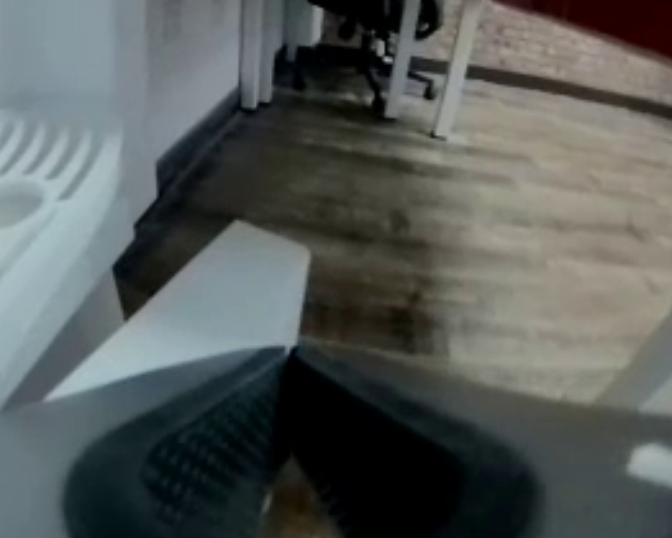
Determine the distance from the point at (414, 170) to the office chair at (360, 16). (Unit: cm)
Best guess: 77cm.

Is the point at (491, 234) nearer to the camera than the office chair at (360, 16), or the other way round?
It's the point at (491, 234).

Report the point-to-point distance between the point at (491, 234) and the point at (455, 224). (Unit: cm)
9cm or so.

From the camera, how far is the point at (455, 224) in cm?
The camera is 90cm from the point at (455, 224).

Is the point at (401, 270) less than 50cm from the camera?
No.

what is distance of the point at (634, 160) to the camera
(Unit: cm)
That's 142cm.

Could you check which is nearer to the camera, the point at (537, 106) or the point at (196, 229)?
The point at (196, 229), by the look of it.

